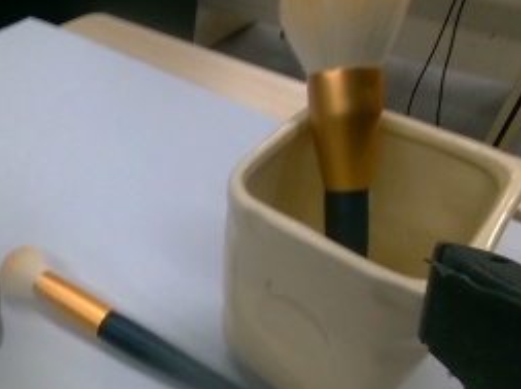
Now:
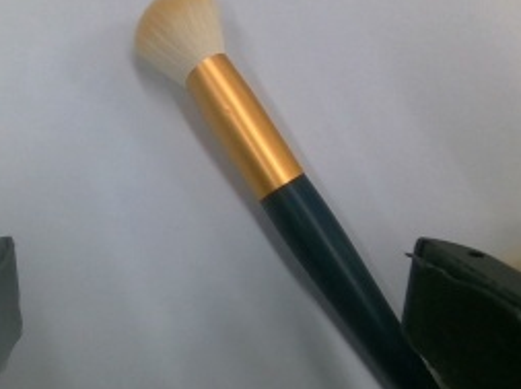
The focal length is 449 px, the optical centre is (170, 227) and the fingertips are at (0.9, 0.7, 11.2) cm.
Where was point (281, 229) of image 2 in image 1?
[114, 344]
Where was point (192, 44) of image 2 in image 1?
[28, 271]
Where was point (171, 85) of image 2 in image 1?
[27, 301]
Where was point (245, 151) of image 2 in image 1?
[76, 312]
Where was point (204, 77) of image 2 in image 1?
[40, 285]
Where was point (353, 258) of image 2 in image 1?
[162, 342]
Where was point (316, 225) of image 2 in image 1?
[130, 332]
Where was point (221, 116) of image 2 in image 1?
[57, 300]
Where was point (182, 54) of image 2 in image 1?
[24, 278]
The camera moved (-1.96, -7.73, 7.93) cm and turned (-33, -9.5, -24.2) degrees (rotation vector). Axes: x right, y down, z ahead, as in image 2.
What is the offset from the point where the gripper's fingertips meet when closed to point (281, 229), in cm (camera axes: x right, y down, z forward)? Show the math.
Match in image 1: (114, 344)
Lens distortion: small
With the camera's turn undone = (114, 344) rotated by (33, 9.5, 24.2) degrees = (201, 67)
Shift in y = 67 - 229 = -162 px
Pixels from centre = 67 - 227 = -160 px
Depth = (focal length * move down - pixels from centre * move ahead) / shift = (449 * (-7.73) - (-160) * 7.93) / (-162) = (-3470.77 - (-1268.8)) / (-162) = -2201.97 / (-162) = 13.6 cm
Right of the camera = (x - centre x) * depth / focal length = (281 - 170) * 13.6 / 449 = 3.4 cm
Down from the camera = (y - centre y) * depth / focal length = (229 - 227) * 13.6 / 449 = 0.1 cm
Offset = (right, down, depth) - fingertips = (3.4, 0.1, 13.6) - (0.9, 0.7, 11.2) = (2.5, -0.6, 2.4) cm
If I closed now, would that point be between the fingertips? no
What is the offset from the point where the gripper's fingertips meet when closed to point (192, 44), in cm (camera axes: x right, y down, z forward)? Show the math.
Match in image 1: (28, 271)
Lens distortion: small
With the camera's turn undone = (28, 271) rotated by (33, 9.5, 24.2) degrees = (144, -51)
Shift in y = -51 - 44 = -95 px
Pixels from centre = -51 - 227 = -278 px
Depth = (focal length * move down - pixels from centre * move ahead) / shift = (449 * (-7.73) - (-278) * 7.93) / (-95) = (-3470.77 - (-2204.54)) / (-95) = -1266.23 / (-95) = 13.3 cm
Right of the camera = (x - centre x) * depth / focal length = (192 - 170) * 13.3 / 449 = 0.7 cm
Down from the camera = (y - centre y) * depth / focal length = (44 - 227) * 13.3 / 449 = -5.4 cm
Offset = (right, down, depth) - fingertips = (0.7, -5.4, 13.3) - (0.9, 0.7, 11.2) = (-0.2, -6.1, 2.1) cm
If I closed now, would that point be between the fingertips? no
